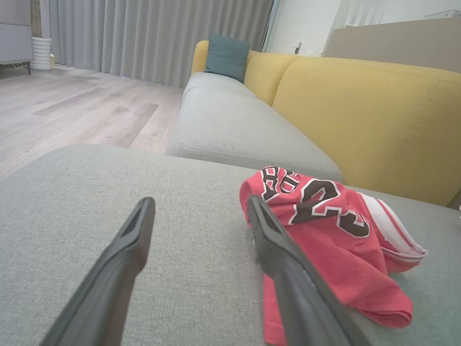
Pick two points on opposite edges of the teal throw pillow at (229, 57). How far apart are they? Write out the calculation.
True size ~ 42.8 cm
Endpoints: (208, 52), (245, 62)
Apparent size = sqrt((245 - 208)**2 + (62 - 52)**2) = 38 px
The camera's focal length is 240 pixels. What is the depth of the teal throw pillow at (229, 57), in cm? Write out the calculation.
Distance from the camera = focal length * true size / apparent size = 240 * 42.8 / 38 = 270.3 cm
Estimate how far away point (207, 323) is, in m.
0.208
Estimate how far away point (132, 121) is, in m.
1.781
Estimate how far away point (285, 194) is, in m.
0.237
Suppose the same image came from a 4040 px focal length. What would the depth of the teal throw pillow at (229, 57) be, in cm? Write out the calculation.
Distance from the camera = focal length * true size / apparent size = 4040 * 42.8 / 38 = 4550.3 cm
